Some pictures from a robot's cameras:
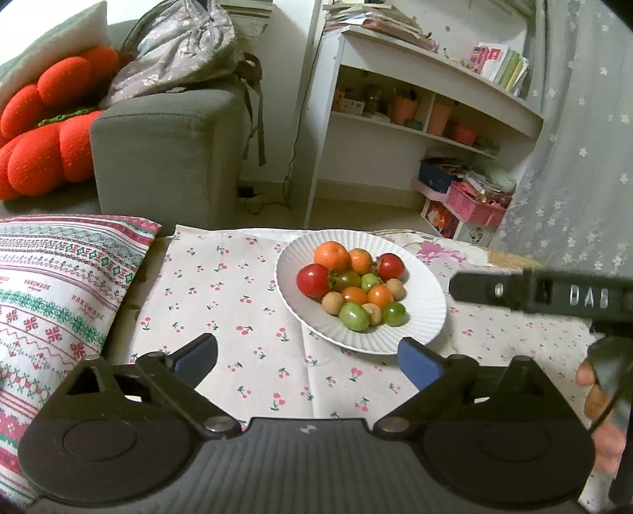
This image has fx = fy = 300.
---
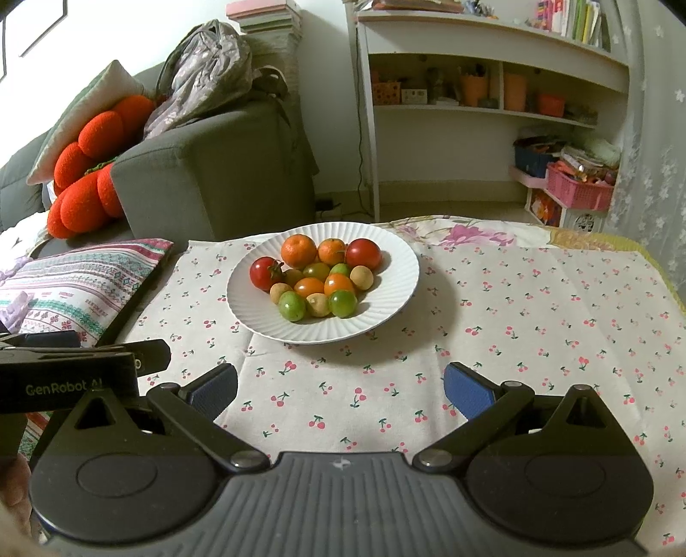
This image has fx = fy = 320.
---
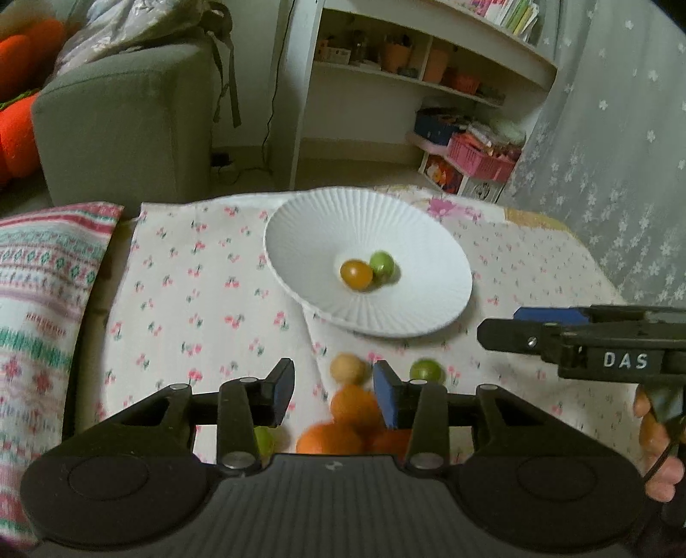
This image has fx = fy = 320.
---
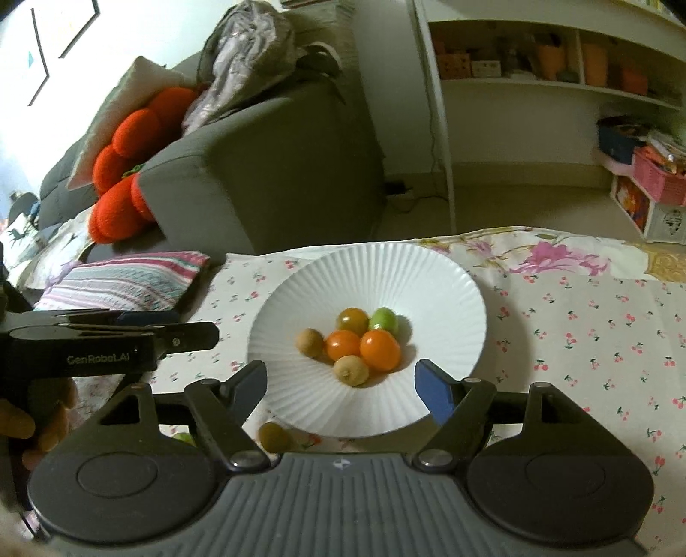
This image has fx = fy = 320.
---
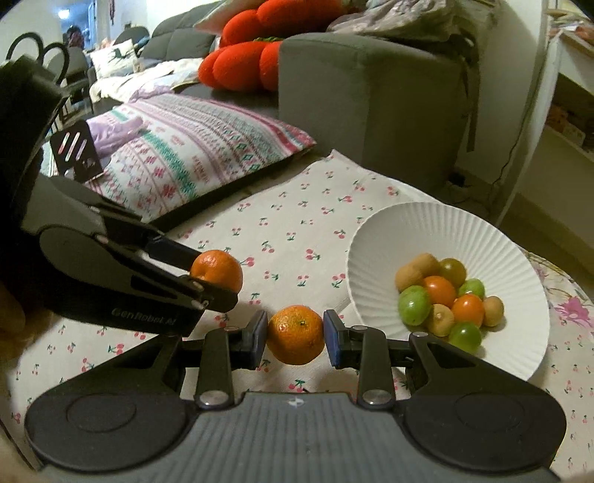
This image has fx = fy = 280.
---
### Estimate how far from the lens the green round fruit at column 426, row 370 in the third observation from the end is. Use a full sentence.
The range from the camera to the green round fruit at column 426, row 370 in the third observation from the end is 9.8 inches.

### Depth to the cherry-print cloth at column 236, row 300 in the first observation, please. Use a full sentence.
The cherry-print cloth at column 236, row 300 in the first observation appears at a camera distance of 13.5 inches.

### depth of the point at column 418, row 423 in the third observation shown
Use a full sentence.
The point at column 418, row 423 in the third observation shown has a depth from the camera of 3.0 inches.

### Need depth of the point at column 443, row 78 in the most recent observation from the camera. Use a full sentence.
The range from the camera to the point at column 443, row 78 in the most recent observation is 16.7 inches.

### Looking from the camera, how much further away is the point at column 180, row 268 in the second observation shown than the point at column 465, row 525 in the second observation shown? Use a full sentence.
The range offset of the point at column 180, row 268 in the second observation shown beyond the point at column 465, row 525 in the second observation shown is 16.4 inches.

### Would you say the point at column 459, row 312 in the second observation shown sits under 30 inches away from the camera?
yep

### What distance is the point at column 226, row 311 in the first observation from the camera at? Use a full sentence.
From the lens, the point at column 226, row 311 in the first observation is about 12.9 inches away.

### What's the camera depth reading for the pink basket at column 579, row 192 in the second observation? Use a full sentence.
Measured from the camera, the pink basket at column 579, row 192 in the second observation is 33.2 inches away.

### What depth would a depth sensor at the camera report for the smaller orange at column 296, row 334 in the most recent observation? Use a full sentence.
The range from the camera to the smaller orange at column 296, row 334 in the most recent observation is 5.3 inches.

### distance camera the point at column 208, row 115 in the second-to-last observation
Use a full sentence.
By my estimate, the point at column 208, row 115 in the second-to-last observation is 20.4 inches from the camera.

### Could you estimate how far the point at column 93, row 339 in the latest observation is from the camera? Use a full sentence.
The image puts the point at column 93, row 339 in the latest observation at a depth of 7.9 inches.

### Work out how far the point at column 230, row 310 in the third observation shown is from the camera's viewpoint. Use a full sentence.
The point at column 230, row 310 in the third observation shown lies at roughly 11.1 inches from the camera.

